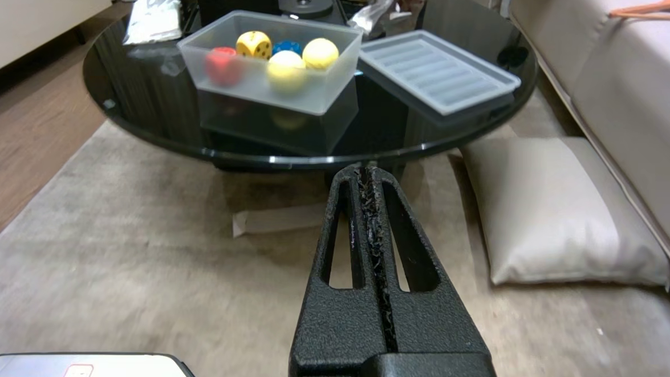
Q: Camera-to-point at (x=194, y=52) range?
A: 56.8 centimeters.
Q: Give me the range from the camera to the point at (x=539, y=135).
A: 128.1 centimeters.
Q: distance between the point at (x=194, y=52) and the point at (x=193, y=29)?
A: 27.4 centimeters.
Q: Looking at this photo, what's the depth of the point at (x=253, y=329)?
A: 74.7 centimeters.
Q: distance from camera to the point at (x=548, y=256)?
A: 77.3 centimeters.
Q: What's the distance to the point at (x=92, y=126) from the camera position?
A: 126.6 centimeters.
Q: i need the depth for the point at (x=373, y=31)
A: 80.5 centimeters.
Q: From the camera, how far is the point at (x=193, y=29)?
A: 79.3 centimeters.
